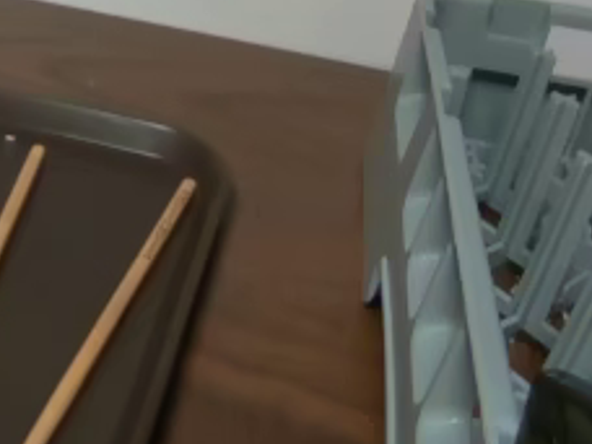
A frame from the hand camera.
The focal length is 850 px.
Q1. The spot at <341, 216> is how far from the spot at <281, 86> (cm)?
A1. 14.4

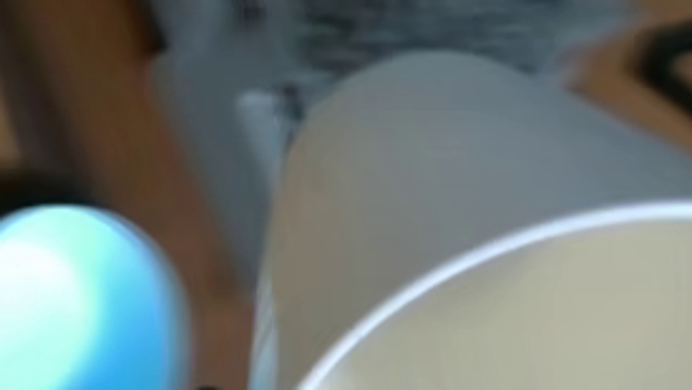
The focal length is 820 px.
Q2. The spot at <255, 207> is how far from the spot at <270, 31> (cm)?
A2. 10.7

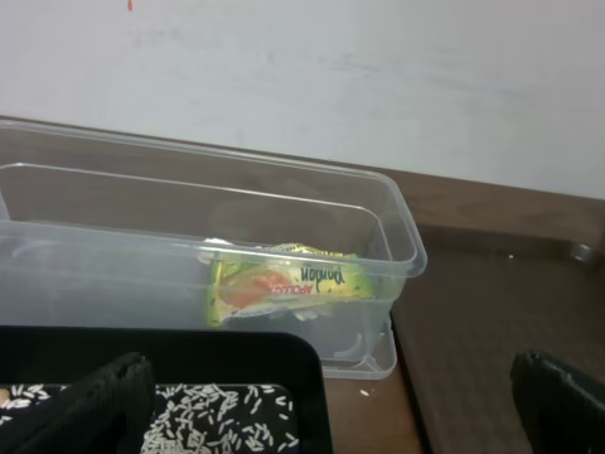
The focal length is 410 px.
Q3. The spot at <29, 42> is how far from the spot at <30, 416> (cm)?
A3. 59.6

